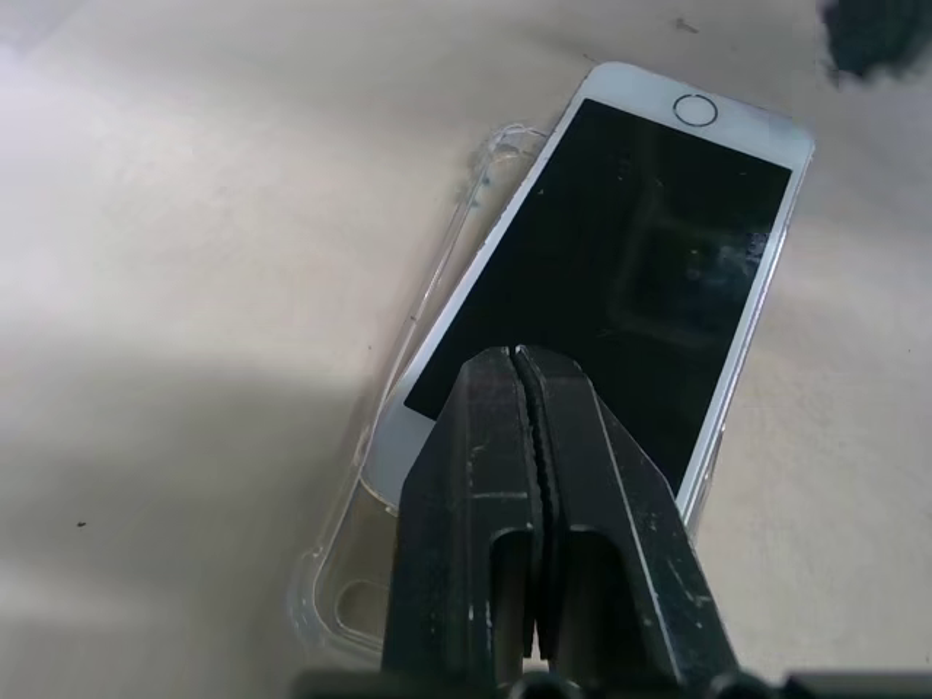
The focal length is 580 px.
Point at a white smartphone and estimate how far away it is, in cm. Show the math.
Position in the image: (577, 287)
Edges: (467, 271), (741, 362)
Span in pixels = √((741 - 467)² + (362 - 271)²) = 289 px
Actual span ≈ 5.5 cm
Distance from the camera = focal length × actual span / span in pixels = 580 × 5.5 / 289 = 11.0 cm
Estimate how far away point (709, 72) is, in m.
0.148
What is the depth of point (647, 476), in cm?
6.4
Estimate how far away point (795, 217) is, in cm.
12.9
